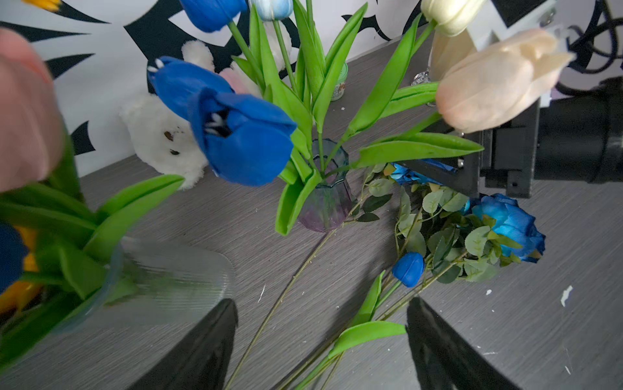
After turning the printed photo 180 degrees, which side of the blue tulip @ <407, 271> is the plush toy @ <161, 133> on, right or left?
right
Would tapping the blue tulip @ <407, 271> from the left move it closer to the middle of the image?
no
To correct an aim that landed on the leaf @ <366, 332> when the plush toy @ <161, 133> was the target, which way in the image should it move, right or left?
left
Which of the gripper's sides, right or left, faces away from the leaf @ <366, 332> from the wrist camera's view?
left
